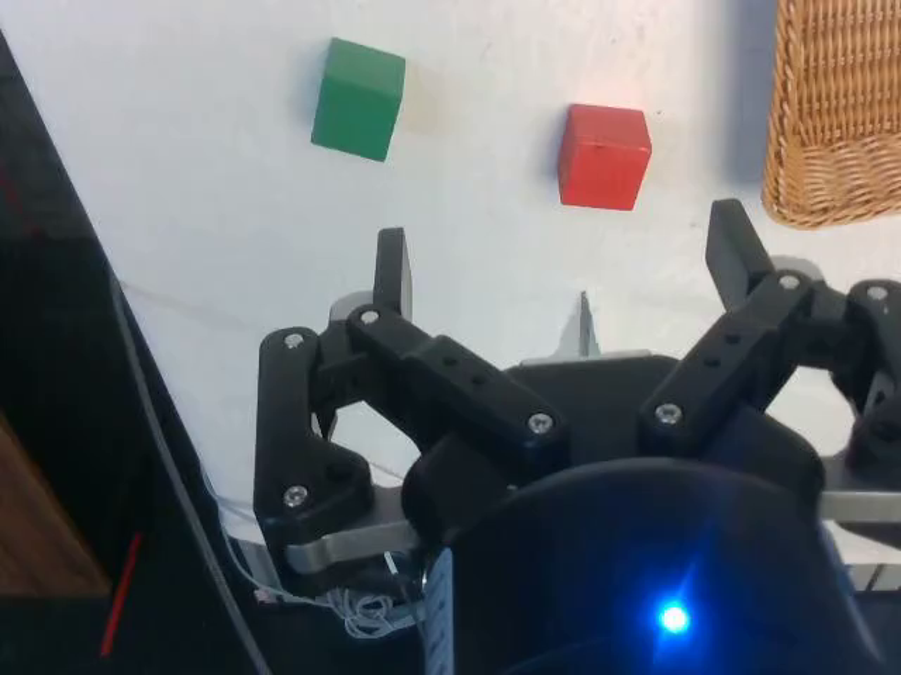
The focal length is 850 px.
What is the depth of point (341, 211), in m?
0.649
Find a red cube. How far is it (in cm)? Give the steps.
Location: (604, 156)
Edges: (599, 208), (609, 108)
Span in the image = √((609 − 599)² + (208 − 108)²) = 100 px
Real span ≈ 6.7 cm
Distance = focal length × real span ÷ span in the image = 850 × 6.7 ÷ 100 = 57.0 cm
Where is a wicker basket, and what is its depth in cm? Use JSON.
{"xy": [831, 114], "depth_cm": 56.4}
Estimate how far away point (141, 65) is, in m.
0.569
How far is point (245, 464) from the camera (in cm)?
88.2
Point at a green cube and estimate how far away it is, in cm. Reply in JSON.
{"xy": [359, 99], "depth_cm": 52.6}
